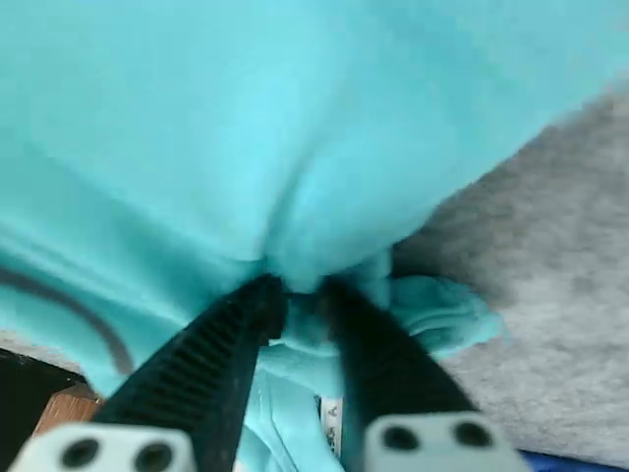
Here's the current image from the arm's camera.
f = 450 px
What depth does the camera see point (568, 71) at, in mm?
71 millimeters
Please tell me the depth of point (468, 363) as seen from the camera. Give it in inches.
6.4 inches
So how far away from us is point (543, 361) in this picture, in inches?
6.0 inches
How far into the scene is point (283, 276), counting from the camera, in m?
0.124 meters
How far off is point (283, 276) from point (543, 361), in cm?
9.7 centimeters
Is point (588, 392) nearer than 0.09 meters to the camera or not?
no
